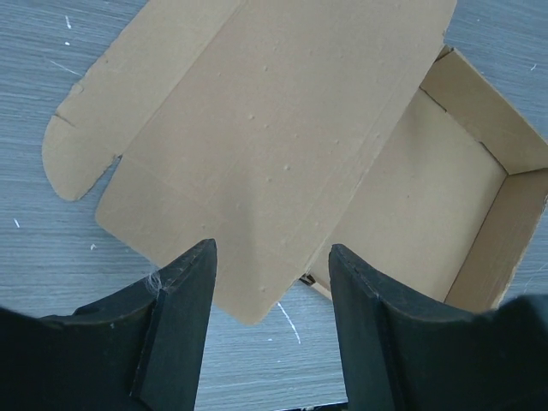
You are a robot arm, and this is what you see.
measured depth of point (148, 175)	285 millimeters
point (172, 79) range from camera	293 millimeters
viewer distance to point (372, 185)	349 millimeters
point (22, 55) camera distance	260 millimeters
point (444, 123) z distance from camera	380 millimeters
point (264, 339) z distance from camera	310 millimeters
